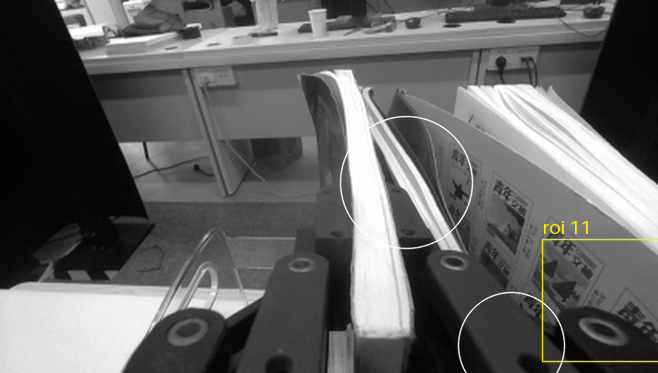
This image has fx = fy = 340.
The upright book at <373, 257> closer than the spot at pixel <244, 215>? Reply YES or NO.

YES

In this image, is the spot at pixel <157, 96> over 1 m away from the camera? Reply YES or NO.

YES

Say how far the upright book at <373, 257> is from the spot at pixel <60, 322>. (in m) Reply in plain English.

0.51 m or so.

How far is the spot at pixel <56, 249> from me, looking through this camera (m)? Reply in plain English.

1.49 m, roughly.

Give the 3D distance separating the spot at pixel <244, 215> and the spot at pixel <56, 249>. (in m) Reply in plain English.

I get 0.83 m.

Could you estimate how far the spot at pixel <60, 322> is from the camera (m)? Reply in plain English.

Close to 0.41 m.

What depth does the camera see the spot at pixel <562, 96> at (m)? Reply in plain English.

1.33 m from the camera.

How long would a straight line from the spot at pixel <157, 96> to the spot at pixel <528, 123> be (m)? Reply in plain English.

Looks like 1.69 m.

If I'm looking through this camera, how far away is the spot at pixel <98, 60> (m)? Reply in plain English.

About 1.47 m.

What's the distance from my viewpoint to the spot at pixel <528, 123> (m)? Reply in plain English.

About 0.15 m from the camera.

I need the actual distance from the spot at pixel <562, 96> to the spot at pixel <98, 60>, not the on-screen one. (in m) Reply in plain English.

About 1.95 m, straight-line.

